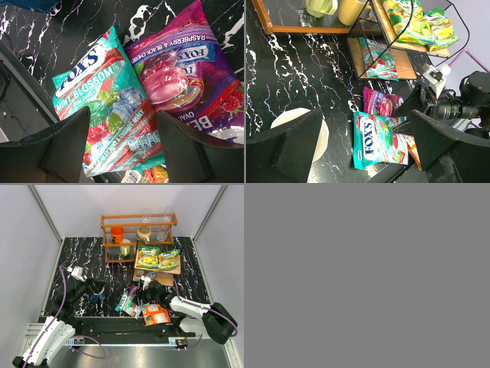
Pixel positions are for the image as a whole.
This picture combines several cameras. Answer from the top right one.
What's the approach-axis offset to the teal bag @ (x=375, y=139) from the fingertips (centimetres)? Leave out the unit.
6.6
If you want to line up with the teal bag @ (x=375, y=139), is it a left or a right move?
right
